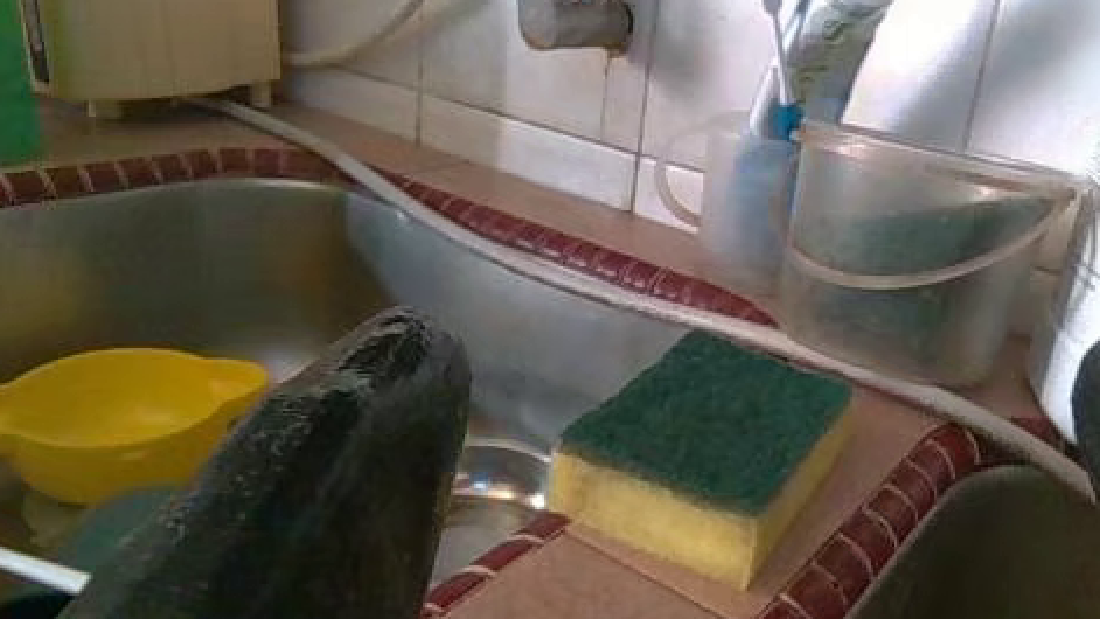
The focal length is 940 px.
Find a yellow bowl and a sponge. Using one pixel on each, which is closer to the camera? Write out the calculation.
Yellow bowl: at (94, 426), depth ≈ 48.1 cm
Sponge: at (701, 461), depth ≈ 27.1 cm
Depths: 27.1 < 48.1
Closer: sponge
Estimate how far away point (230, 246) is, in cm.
57.6
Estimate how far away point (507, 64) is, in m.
0.598
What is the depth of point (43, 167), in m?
0.512
